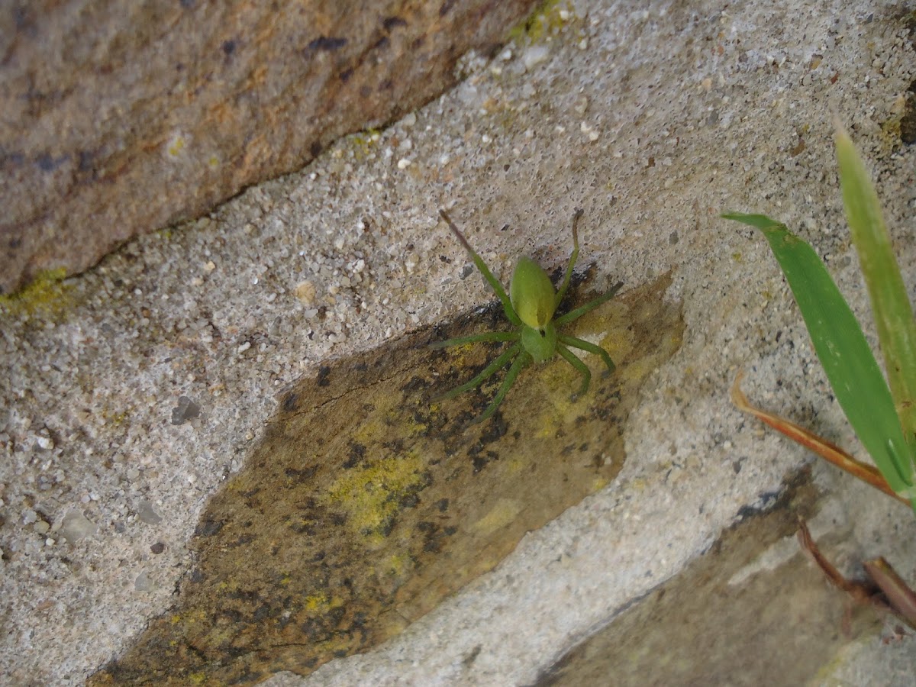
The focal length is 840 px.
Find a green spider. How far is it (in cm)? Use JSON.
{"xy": [530, 324], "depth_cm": 11.2}
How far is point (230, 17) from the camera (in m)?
0.090
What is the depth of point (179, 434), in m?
0.107
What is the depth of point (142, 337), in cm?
10.1
